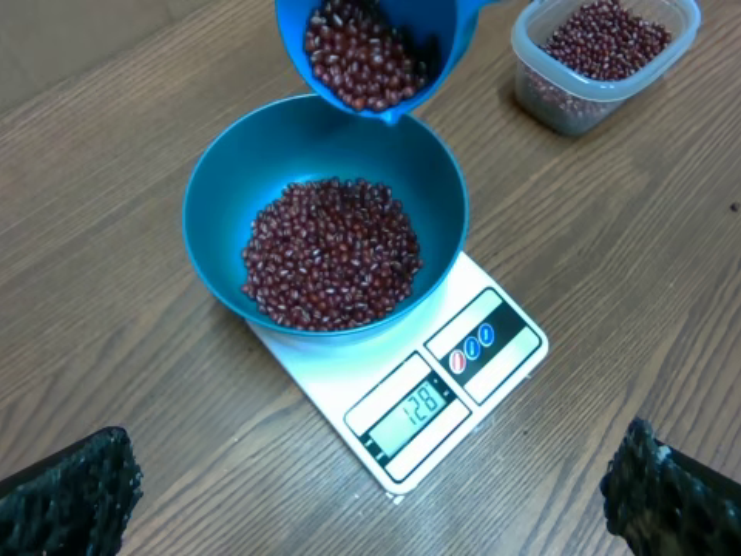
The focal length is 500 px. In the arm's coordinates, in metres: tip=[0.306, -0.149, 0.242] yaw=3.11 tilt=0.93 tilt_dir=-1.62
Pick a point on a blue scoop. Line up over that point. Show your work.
Blue scoop: at (436, 22)
Spot straight below the gripper: (372, 510)
Offset right in the image: about 0.025 m
Offset up in the image: about 0.190 m
Image right, in the arm's axes = (cos(yaw), sin(yaw)) = (cos(3.11), sin(3.11)) = (-1.000, 0.032)
Image up, in the arm's axes = (-sin(yaw), cos(yaw)) = (-0.032, -1.000)
Move = offset right * image right + offset up * image up = 0.025 * (-1.000, 0.032) + 0.190 * (-0.032, -1.000) = (-0.031, -0.189) m
Target = tip + move = (0.306, -0.149) + (-0.031, -0.189) = (0.275, -0.338) m
Length of the move = sqrt((-0.031)^2 + (-0.189)^2) = 0.192 m
Lined up to begin with (within 0.02 m)? 0.192 >= 0.02, so no
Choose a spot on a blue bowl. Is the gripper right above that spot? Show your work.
Blue bowl: at (295, 141)
Spot straight below the gripper: (372, 510)
Offset right in the image: about -0.057 m
Offset up in the image: about 0.233 m
Image right, in the arm's axes = (cos(yaw), sin(yaw)) = (cos(3.11), sin(3.11)) = (-1.000, 0.032)
Image up, in the arm's axes = (-sin(yaw), cos(yaw)) = (-0.032, -1.000)
Move = offset right * image right + offset up * image up = -0.057 * (-1.000, 0.032) + 0.233 * (-0.032, -1.000) = (0.050, -0.235) m
Target = tip + move = (0.306, -0.149) + (0.050, -0.235) = (0.356, -0.384) m
Length of the move = sqrt(0.050^2 + (-0.235)^2) = 0.240 m
Lined up (within 0.02 m)? 0.240 >= 0.02, so no
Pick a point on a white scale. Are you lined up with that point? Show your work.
White scale: at (405, 385)
Spot straight below the gripper: (372, 510)
Offset right in the image: about 0.021 m
Offset up in the image: about 0.075 m
Image right, in the arm's axes = (cos(yaw), sin(yaw)) = (cos(3.11), sin(3.11)) = (-1.000, 0.032)
Image up, in the arm's axes = (-sin(yaw), cos(yaw)) = (-0.032, -1.000)
Move = offset right * image right + offset up * image up = 0.021 * (-1.000, 0.032) + 0.075 * (-0.032, -1.000) = (-0.023, -0.074) m
Target = tip + move = (0.306, -0.149) + (-0.023, -0.074) = (0.283, -0.223) m
Length of the move = sqrt((-0.023)^2 + (-0.074)^2) = 0.077 m
Lined up (within 0.02 m)? 0.077 >= 0.02, so no
